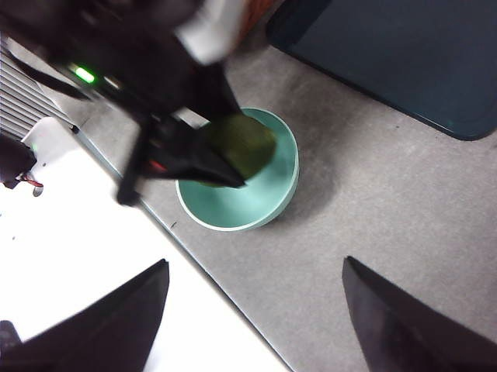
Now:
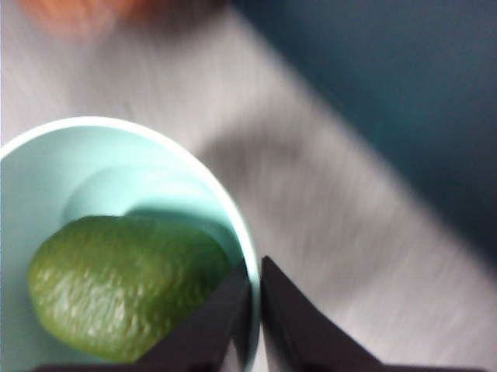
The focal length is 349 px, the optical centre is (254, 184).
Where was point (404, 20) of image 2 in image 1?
[362, 22]
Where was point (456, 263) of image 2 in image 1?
[408, 127]
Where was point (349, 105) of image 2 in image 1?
[339, 64]
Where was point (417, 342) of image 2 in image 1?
[394, 172]
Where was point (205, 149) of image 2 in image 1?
[266, 101]
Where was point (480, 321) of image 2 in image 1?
[428, 153]
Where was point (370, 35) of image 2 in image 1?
[346, 32]
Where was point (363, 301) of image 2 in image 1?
[360, 157]
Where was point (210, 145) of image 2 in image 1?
[269, 99]
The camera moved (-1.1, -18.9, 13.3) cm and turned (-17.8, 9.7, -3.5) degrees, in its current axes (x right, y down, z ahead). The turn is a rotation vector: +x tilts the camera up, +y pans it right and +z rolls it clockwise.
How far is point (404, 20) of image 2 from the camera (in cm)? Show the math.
Same point in image 1: (362, 22)
Lens distortion: small
With the camera's turn undone = (362, 22) rotated by (17.8, -9.7, 3.5) degrees = (331, -119)
Disparity in y = -119 - 20 = -139 px
Pixels from centre = -119 - 184 = -303 px
Depth = (focal length * move down - pixels from centre * move ahead) / disparity = (349 * (-18.9) - (-303) * 13.3) / (-139) = (-6596.1 - (-4029.9)) / (-139) = -2566.2 / (-139) = 18.5 cm
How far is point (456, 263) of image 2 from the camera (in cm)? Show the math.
Same point in image 1: (408, 127)
Lens distortion: small
With the camera's turn undone = (408, 127) rotated by (17.8, -9.7, 3.5) degrees = (359, 22)
Disparity in y = 22 - 263 = -241 px
Pixels from centre = 22 - 184 = -162 px
Depth = (focal length * move down - pixels from centre * move ahead) / disparity = (349 * (-18.9) - (-162) * 13.3) / (-241) = (-6596.1 - (-2154.6)) / (-241) = -4441.5 / (-241) = 18.4 cm
